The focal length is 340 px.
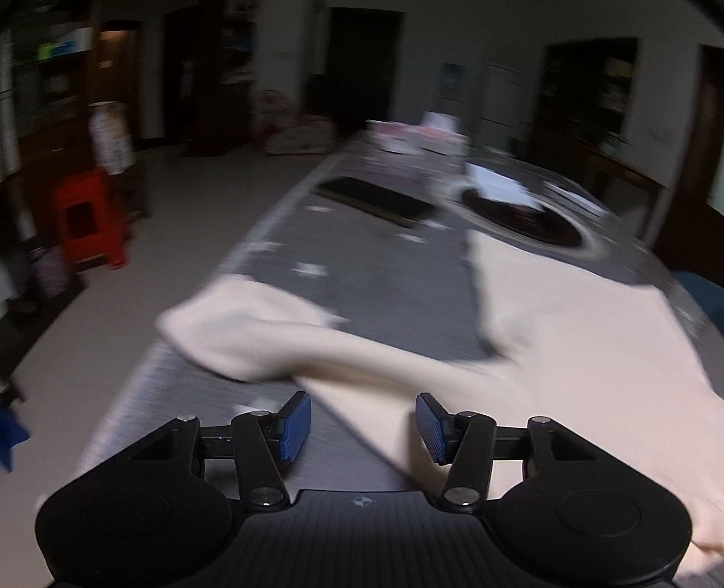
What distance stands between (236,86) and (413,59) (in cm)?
240.3

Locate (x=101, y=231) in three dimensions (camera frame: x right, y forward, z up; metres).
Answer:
(-1.300, 1.247, 0.429)

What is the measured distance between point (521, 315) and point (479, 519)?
0.743ft

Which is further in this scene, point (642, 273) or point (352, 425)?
point (642, 273)

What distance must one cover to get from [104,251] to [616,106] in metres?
4.19

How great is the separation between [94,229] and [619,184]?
12.373 ft

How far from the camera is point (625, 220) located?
2112mm

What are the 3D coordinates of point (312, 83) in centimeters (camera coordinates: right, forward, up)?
(-66.8, 353.9, 302.0)

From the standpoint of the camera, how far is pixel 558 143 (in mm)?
2025

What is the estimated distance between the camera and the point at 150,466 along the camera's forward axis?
59 millimetres

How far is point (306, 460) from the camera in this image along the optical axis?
6.02 inches

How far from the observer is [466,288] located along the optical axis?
11.29 inches

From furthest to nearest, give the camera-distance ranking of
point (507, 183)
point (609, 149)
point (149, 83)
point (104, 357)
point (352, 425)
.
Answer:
point (149, 83) → point (609, 149) → point (104, 357) → point (507, 183) → point (352, 425)

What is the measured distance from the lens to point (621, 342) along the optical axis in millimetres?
243

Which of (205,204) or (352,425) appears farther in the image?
(205,204)

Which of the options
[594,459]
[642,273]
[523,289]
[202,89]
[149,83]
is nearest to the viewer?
[594,459]

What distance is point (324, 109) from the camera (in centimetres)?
393.3

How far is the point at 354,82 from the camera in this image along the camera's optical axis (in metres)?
3.85

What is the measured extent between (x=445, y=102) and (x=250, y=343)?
16.235ft

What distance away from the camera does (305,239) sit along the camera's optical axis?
0.33m

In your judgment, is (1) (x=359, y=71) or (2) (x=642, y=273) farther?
(1) (x=359, y=71)

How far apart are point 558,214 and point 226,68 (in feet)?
12.57

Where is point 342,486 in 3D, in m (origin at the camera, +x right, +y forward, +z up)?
(-0.010, 0.144, -0.079)
